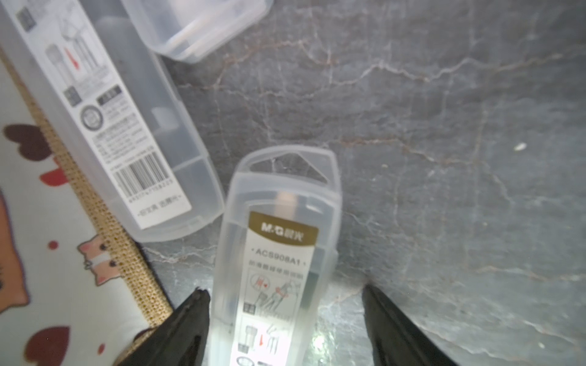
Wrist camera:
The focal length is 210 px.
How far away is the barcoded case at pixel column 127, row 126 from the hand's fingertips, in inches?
The straight-line distance between the gripper tips and the barcoded case at pixel column 127, row 126 is 3.6 in.
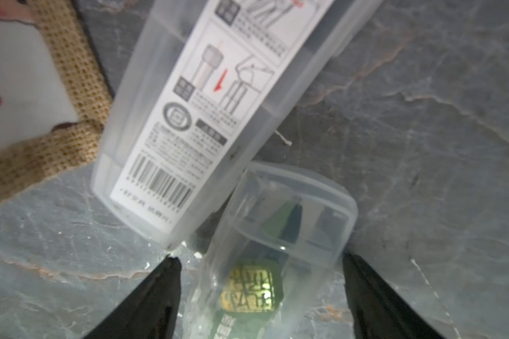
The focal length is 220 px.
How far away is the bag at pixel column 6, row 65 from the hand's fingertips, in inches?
The straight-line distance between the gripper tips and the bag at pixel column 6, row 65 is 4.4 in.
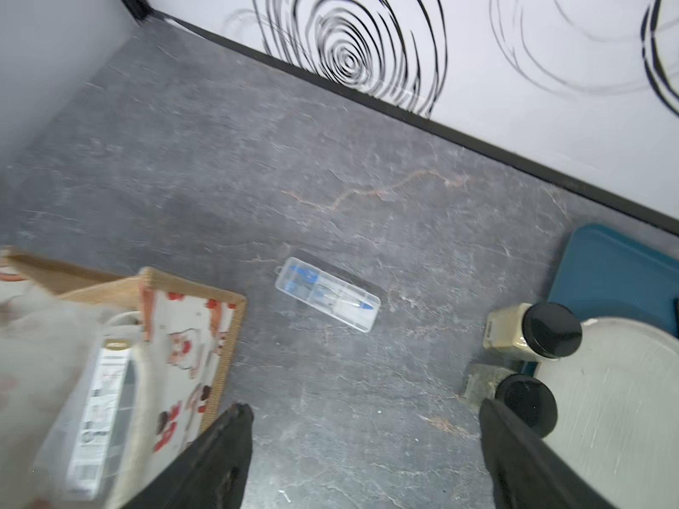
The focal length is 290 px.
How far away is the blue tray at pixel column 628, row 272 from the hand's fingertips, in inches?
The straight-line distance between the gripper tips and the blue tray at pixel column 628, row 272 is 15.9 in.
